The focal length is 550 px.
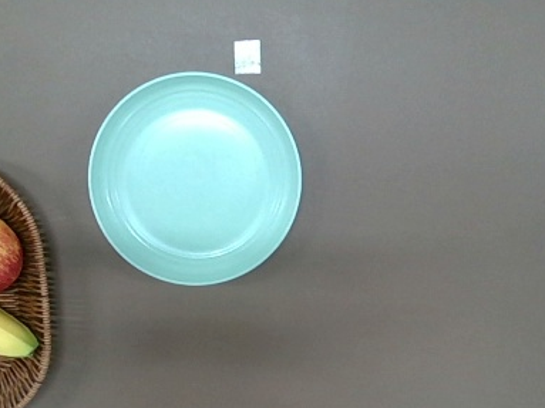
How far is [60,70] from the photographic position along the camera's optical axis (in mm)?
515

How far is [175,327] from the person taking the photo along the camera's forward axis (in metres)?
0.552

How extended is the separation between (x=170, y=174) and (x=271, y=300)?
162 mm

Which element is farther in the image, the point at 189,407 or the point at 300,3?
the point at 189,407

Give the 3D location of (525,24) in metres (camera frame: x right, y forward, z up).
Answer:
(0.233, 0.547, 0.164)

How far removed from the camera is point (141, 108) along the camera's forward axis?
0.510 m

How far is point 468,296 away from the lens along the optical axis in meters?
0.574

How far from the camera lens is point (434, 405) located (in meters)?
0.586

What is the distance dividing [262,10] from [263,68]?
51mm

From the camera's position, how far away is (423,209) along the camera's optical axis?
0.559m

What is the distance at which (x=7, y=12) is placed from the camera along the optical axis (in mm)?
506

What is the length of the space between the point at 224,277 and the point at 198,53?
0.695ft

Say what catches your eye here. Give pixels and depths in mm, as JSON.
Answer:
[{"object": "small tag", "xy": [248, 56], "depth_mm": 528}]

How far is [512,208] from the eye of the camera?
56.7 centimetres

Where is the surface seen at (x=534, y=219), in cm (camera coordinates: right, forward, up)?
(25.9, 57.0, -1.7)

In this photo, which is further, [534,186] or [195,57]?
[534,186]

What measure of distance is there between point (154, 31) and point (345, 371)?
1.269ft
